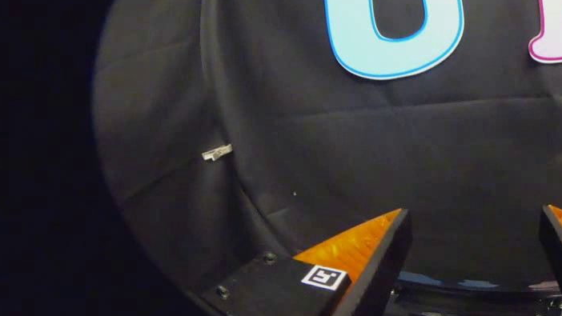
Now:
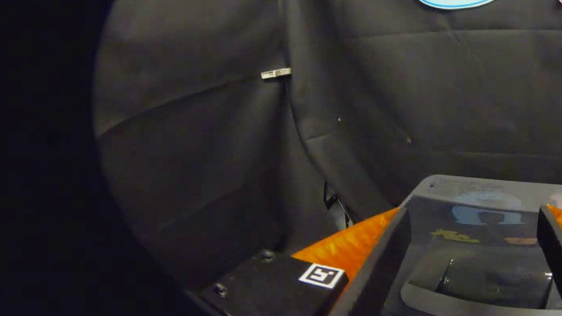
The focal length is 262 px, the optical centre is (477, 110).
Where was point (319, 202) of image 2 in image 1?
hidden
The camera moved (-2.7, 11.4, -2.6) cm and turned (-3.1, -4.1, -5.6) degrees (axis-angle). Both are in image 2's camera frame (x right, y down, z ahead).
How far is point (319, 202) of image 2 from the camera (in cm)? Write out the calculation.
In image 1: hidden, so can't triangulate
Depth by eye: about 74.4 cm
